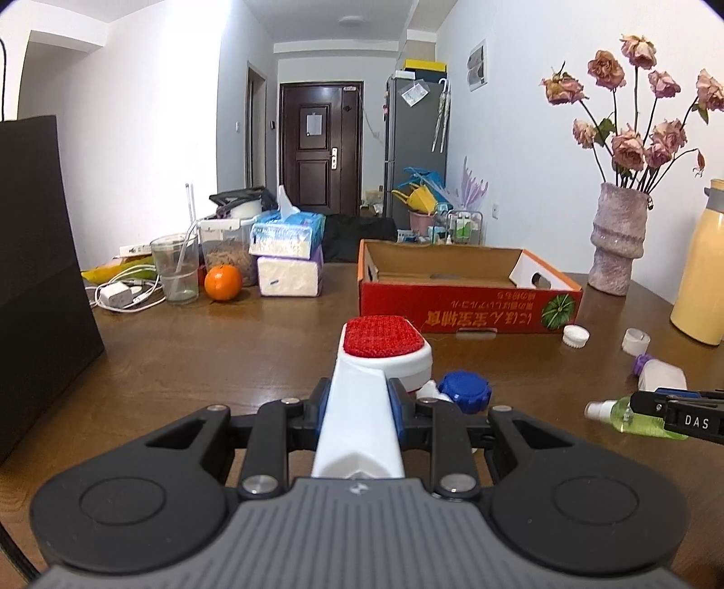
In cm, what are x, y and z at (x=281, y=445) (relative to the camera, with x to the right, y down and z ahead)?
(-1.9, 3.4, 7.5)

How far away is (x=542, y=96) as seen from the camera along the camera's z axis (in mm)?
1202

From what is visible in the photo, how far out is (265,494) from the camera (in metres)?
0.06

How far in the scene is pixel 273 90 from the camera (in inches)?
149.85

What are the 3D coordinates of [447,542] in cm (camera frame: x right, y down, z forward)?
(1.4, 3.9, 4.3)

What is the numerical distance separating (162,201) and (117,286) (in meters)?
2.51

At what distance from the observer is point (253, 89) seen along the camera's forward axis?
3.37 meters

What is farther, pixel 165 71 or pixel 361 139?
pixel 361 139

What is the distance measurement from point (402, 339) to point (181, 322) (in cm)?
41.2

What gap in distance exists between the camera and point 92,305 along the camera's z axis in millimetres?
490

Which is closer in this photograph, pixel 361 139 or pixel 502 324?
pixel 502 324

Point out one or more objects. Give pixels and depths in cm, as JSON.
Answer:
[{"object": "lint brush", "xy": [382, 344], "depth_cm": 15.8}, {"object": "red box", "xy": [466, 307], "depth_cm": 42.9}, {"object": "table", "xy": [226, 344], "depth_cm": 41.1}]

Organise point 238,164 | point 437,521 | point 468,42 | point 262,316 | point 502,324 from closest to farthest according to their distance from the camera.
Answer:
point 437,521 < point 502,324 < point 262,316 < point 468,42 < point 238,164

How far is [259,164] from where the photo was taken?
3.70 meters

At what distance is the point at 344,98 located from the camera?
412.1cm

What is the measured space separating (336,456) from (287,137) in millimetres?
4963

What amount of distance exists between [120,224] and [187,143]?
1.02 metres

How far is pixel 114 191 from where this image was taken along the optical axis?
239.8 centimetres
